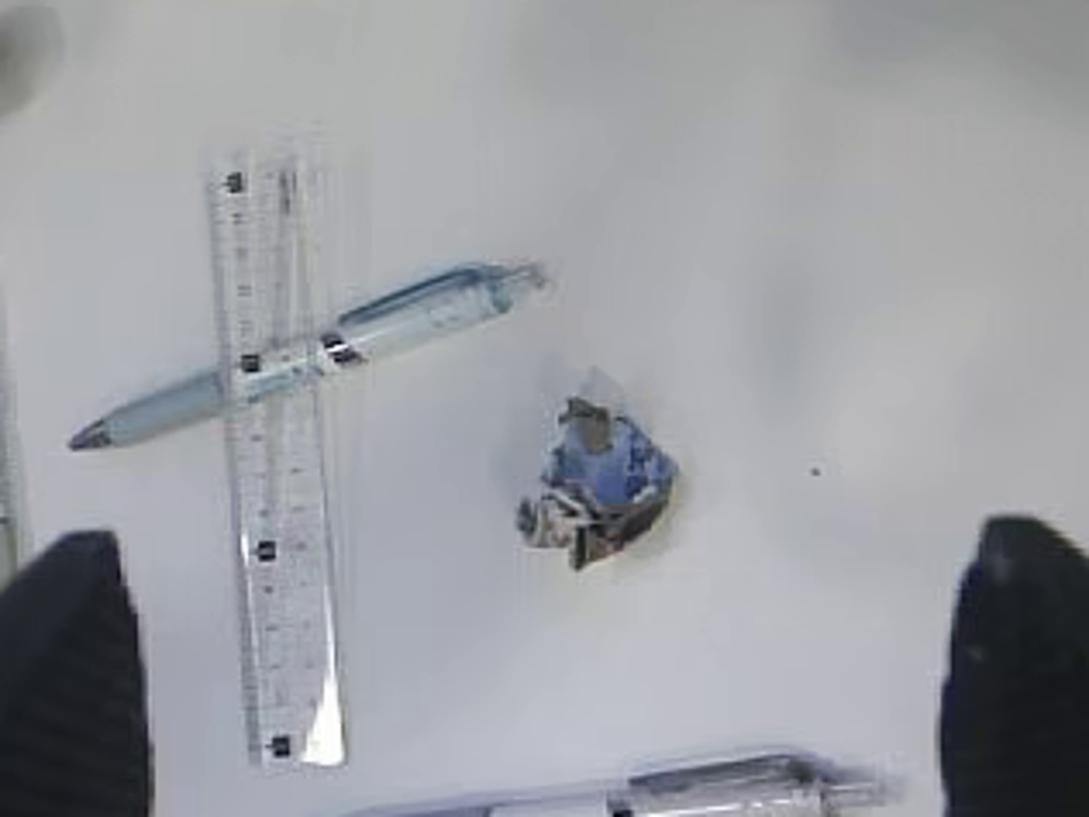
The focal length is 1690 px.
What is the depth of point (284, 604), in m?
0.450
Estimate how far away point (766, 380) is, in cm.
41.1
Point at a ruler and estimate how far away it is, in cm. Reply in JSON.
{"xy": [260, 187], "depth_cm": 48.3}
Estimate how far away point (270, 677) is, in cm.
44.9
